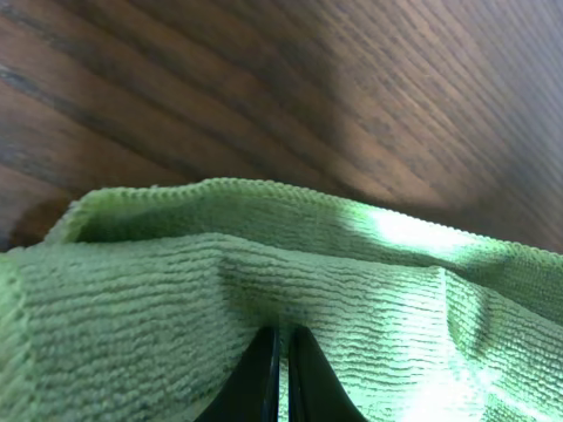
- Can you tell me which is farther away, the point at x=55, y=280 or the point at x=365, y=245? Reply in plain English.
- That's the point at x=365, y=245.
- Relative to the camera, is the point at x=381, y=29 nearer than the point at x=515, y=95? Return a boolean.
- True
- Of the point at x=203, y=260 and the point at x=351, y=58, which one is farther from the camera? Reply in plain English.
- The point at x=351, y=58, I'd say.
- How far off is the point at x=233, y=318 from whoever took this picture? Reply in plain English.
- 9 cm, roughly.
